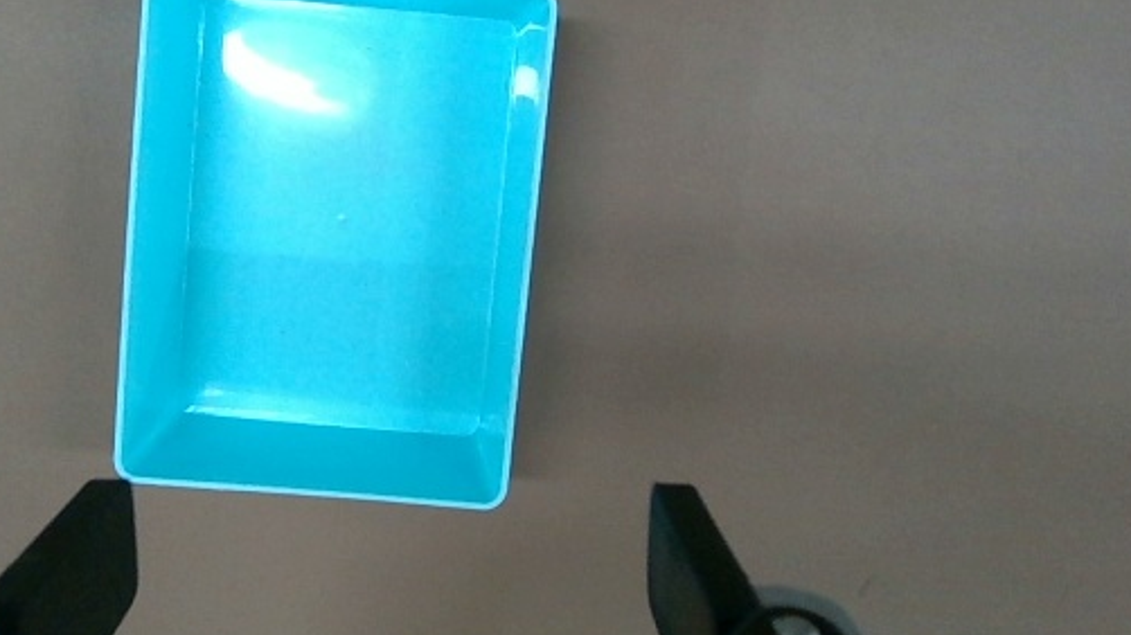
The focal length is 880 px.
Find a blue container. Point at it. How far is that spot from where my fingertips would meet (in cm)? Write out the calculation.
Where the fingertips would meet: pixel (391, 533), depth ≈ 16.4 cm
Blue container: pixel (341, 120), depth ≈ 61.6 cm
Forward = object depth - fingertip depth = 61.6 - 16.4 = 45.2 cm
Right of the fingertips ≈ -6.4 cm
Down from the fingertips ≈ -12.1 cm
Total distance = √(forward² + right² + down²) = √(45.2² + (-6.4)² + (-12.1)²) = 47.2 cm
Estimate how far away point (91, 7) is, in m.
0.602
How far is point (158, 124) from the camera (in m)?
0.546
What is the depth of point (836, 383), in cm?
64.7
